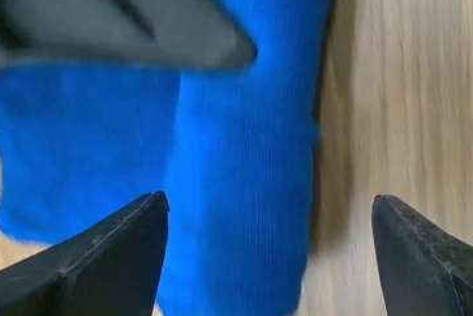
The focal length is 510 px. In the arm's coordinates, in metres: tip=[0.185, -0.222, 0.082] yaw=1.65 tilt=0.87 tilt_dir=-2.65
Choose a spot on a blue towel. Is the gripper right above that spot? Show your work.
Blue towel: at (84, 142)
Where the gripper would land: (346, 167)
Gap right in the image ≈ -0.139 m
Gap up in the image ≈ 0.005 m
Image right, in the arm's axes = (cos(yaw), sin(yaw)) = (cos(1.65), sin(1.65)) = (-0.079, 0.997)
Image up, in the arm's axes = (-sin(yaw), cos(yaw)) = (-0.997, -0.079)
Move = gap right × image right + gap up × image up = -0.139 × (-0.079, 0.997) + 0.005 × (-0.997, -0.079) = (0.006, -0.139) m
Target = tip + move = (0.185, -0.222) + (0.006, -0.139) = (0.191, -0.361) m
Distance to move = √(0.006² + (-0.139)²) = 0.139 m
Lined up (within 0.02 m)? 0.139 ≥ 0.02, so no
